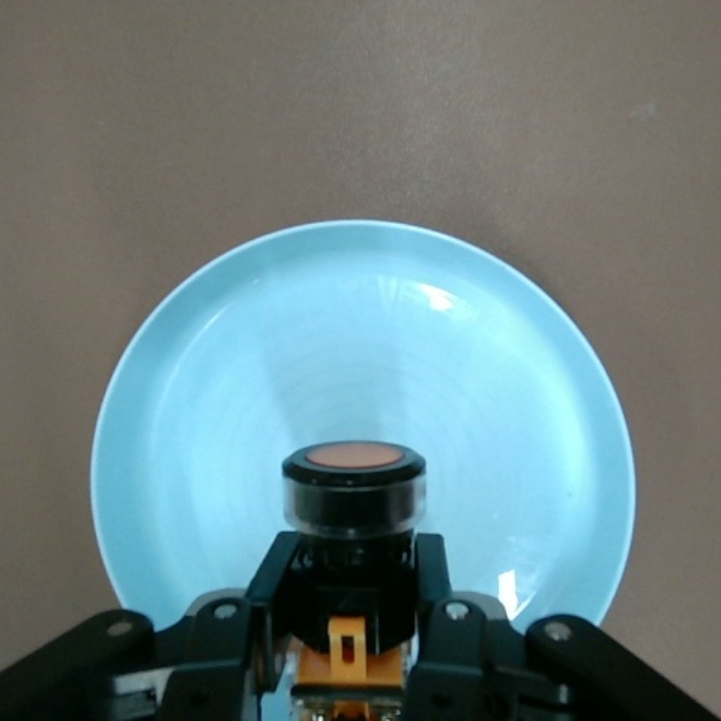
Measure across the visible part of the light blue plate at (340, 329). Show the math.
Real size ~ 17.9 cm
Edges: (98, 424), (624, 424)
Size in the image = 624 - 98 = 526 px
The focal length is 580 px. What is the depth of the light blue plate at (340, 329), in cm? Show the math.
Distance = focal length * real size / size in the image = 580 * 17.9 / 526 = 19.7 cm
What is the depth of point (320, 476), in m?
0.133
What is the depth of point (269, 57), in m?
0.207
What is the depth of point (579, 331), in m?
0.195
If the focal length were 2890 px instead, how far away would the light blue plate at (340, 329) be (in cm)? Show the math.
Distance = focal length * real size / size in the image = 2890 * 17.9 / 526 = 98.3 cm
